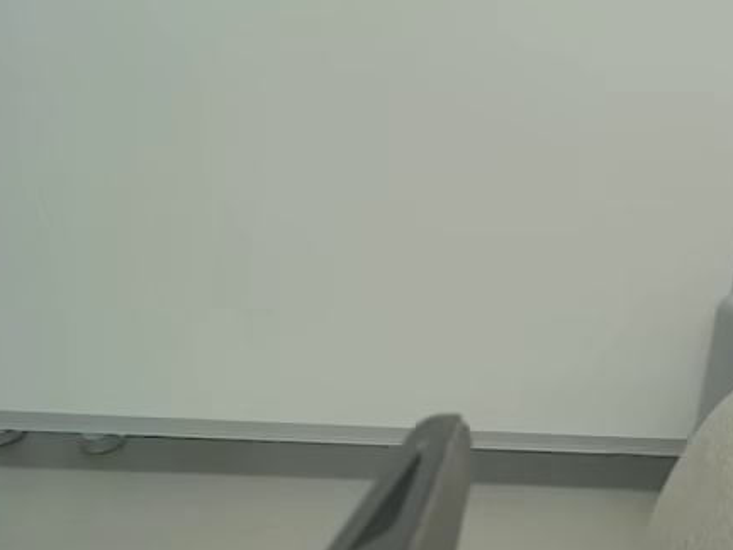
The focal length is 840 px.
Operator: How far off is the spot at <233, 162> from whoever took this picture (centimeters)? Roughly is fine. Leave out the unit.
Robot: 65
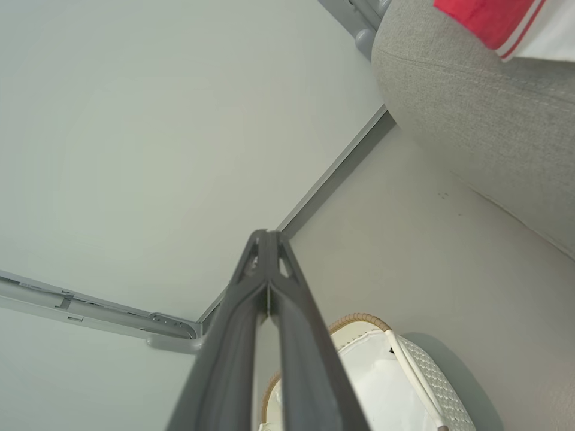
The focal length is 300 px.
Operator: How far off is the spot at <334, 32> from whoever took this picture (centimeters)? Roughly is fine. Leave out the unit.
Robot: 59
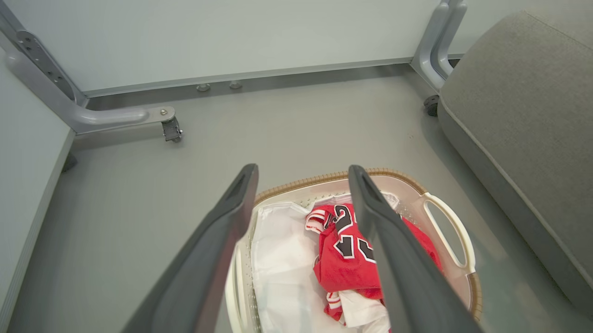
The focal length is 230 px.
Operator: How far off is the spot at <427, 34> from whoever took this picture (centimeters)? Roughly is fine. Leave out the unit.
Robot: 64
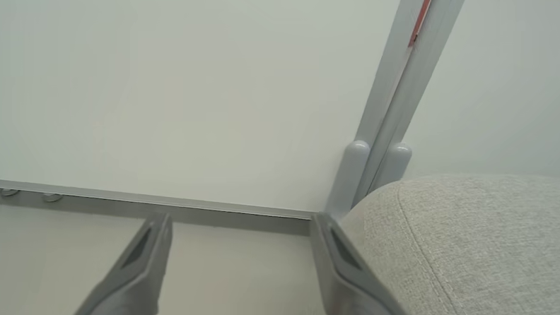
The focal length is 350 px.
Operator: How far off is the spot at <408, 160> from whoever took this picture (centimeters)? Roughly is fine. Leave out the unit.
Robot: 61
